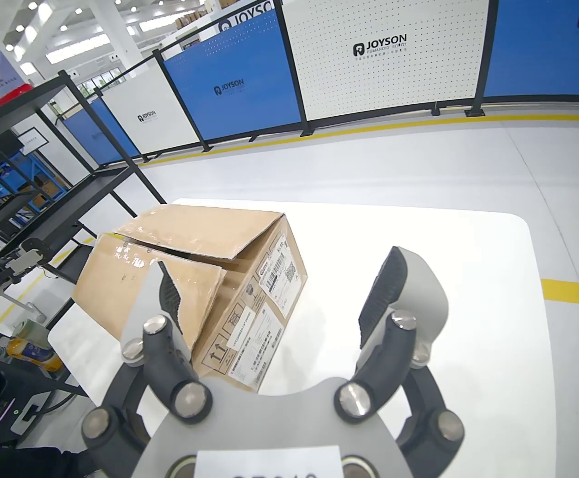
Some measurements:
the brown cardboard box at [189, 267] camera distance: 0.3 m
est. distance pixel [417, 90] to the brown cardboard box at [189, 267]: 2.4 m
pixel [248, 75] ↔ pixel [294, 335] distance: 2.7 m
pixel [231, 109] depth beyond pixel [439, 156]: 1.0 m
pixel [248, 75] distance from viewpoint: 2.2 m
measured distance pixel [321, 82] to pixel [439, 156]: 1.3 m
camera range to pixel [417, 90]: 1.8 m
